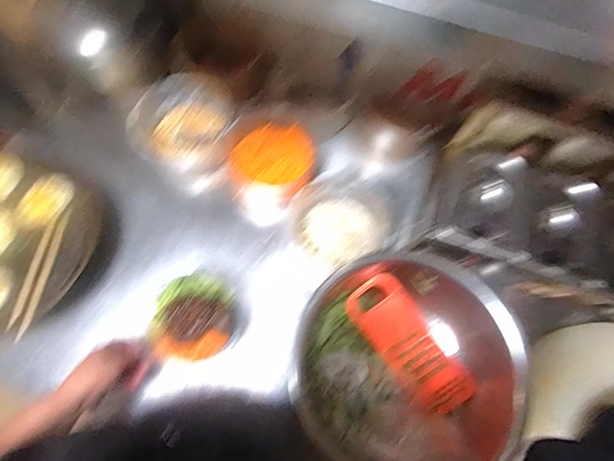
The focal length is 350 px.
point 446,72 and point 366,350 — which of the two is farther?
point 446,72

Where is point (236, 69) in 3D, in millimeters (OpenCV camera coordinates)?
(-143, -328, 706)

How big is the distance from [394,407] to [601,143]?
19.83 inches

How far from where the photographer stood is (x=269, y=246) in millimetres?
669

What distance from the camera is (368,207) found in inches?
26.83

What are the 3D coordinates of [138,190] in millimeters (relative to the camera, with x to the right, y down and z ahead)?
(-331, -78, 679)

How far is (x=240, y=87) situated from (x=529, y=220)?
587 mm

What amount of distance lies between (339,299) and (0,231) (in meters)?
0.570

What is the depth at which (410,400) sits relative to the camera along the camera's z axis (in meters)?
0.564

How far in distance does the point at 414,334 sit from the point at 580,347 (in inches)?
10.32

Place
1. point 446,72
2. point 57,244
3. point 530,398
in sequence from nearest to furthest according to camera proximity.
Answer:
point 530,398
point 57,244
point 446,72

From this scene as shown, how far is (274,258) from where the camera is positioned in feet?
2.180

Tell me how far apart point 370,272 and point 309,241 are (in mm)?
138

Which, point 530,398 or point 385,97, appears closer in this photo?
point 530,398

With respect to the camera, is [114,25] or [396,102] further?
[396,102]

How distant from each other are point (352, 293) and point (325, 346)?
10.3cm

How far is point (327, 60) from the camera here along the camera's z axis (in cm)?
72.7

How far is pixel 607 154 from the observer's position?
51.4 centimetres

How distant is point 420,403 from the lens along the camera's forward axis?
1.844 feet

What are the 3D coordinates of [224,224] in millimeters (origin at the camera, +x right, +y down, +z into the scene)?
(-161, -11, 675)

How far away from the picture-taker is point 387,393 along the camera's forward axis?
0.577m

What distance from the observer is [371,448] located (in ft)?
1.745

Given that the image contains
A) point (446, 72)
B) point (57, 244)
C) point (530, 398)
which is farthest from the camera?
point (446, 72)
